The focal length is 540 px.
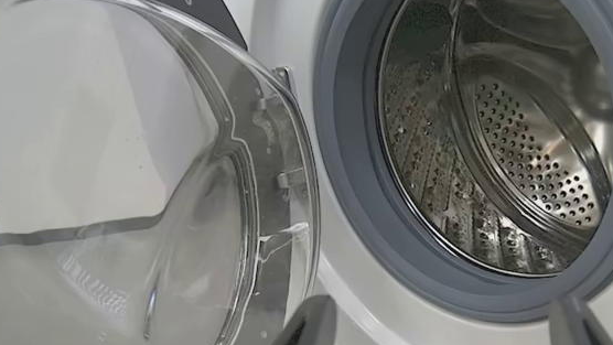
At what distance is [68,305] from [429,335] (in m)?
0.34

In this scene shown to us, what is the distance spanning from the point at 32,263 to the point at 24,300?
19 mm

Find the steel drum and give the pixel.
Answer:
(515,126)

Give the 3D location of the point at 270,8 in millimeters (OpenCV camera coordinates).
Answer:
(-31, -154, 542)

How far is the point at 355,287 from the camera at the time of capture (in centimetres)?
58.8

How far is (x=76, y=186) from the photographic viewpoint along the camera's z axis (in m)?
0.33

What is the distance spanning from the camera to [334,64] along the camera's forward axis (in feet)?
1.68

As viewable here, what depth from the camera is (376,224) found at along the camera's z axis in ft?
1.80

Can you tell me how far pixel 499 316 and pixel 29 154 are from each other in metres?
0.37

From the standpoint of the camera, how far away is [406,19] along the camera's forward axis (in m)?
0.54

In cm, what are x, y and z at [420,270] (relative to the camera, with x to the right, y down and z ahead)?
(11.1, 9.6, 52.1)

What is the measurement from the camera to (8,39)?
1.009ft

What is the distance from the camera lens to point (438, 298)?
0.50m

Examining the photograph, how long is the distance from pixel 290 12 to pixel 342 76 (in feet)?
0.24

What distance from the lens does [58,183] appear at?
319 mm
